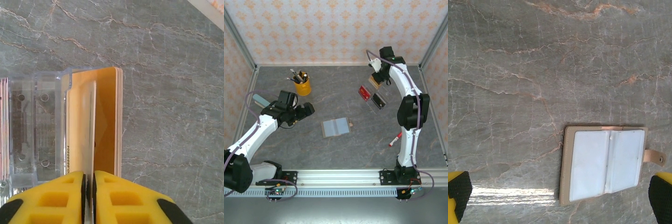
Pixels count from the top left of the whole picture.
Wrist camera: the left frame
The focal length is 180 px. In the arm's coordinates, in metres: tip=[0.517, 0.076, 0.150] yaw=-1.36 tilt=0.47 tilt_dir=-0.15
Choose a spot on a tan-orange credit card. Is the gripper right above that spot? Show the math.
Tan-orange credit card: at (105, 116)
Spot straight below the gripper: (89, 179)
Offset right in the image ≈ 0.013 m
Offset up in the image ≈ 0.031 m
Image right, in the arm's axes = (cos(yaw), sin(yaw)) = (cos(-1.36), sin(-1.36)) = (0.209, -0.978)
Image up, in the arm's axes = (-sin(yaw), cos(yaw)) = (0.978, 0.209)
Move = offset right * image right + offset up * image up = 0.013 * (0.209, -0.978) + 0.031 * (0.978, 0.209) = (0.033, -0.006) m
New position = tip + move = (0.517, 0.076) + (0.033, -0.006) = (0.550, 0.070) m
Distance to move = sqrt(0.033^2 + (-0.006)^2) = 0.034 m
Lined up (within 0.02 m)? 0.034 >= 0.02, so no
